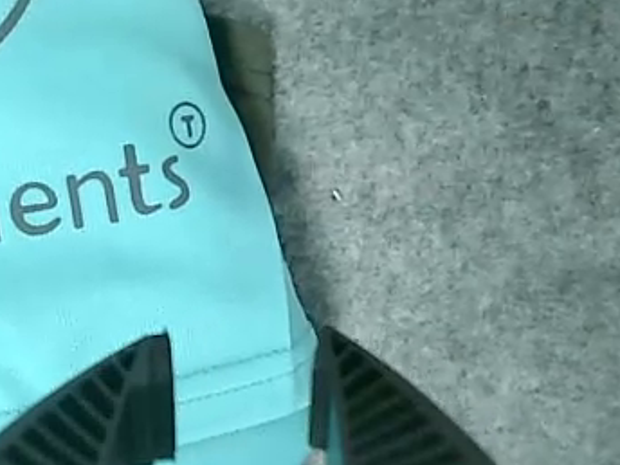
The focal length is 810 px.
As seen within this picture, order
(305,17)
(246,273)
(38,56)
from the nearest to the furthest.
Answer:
(38,56)
(246,273)
(305,17)

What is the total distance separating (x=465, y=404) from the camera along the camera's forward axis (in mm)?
260

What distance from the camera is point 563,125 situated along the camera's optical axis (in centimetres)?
24.7

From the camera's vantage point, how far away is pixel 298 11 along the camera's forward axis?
24.1 cm

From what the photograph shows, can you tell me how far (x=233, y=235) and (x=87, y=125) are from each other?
0.047 meters

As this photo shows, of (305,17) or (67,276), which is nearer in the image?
(67,276)

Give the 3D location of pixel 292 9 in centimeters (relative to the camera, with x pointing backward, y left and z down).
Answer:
(-24.1, 0.5, -6.6)

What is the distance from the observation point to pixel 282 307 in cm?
21.5

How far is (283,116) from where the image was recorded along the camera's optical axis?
24.5 cm

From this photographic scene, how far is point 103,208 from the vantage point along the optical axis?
19.3 centimetres

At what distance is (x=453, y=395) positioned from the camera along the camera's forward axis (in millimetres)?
259

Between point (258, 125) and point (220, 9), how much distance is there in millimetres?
37

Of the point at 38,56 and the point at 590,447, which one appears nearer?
the point at 38,56

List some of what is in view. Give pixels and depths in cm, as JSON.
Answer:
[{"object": "teal shirt", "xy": [4, 238], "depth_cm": 18.7}]

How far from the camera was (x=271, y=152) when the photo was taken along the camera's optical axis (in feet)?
0.804

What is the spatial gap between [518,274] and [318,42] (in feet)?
0.302

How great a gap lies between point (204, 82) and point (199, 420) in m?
0.087

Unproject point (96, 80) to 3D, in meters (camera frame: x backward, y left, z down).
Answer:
(-0.188, 0.050, -0.036)
